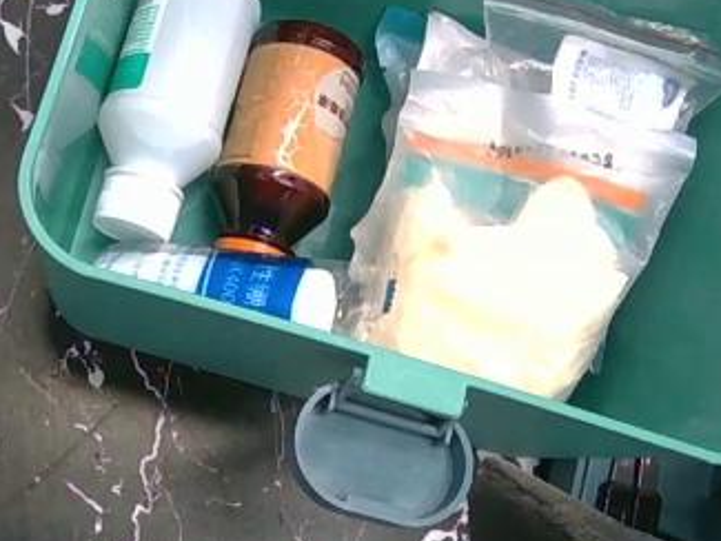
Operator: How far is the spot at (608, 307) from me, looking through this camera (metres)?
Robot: 0.295 metres.
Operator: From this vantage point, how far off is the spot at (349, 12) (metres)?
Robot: 0.349 metres.
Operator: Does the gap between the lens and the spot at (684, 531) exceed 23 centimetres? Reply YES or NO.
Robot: YES.
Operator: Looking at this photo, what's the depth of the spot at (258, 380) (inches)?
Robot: 12.1 inches.
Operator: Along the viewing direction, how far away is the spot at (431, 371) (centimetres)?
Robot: 22.1 centimetres.
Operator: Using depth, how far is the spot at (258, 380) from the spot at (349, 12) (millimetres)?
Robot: 147 millimetres.
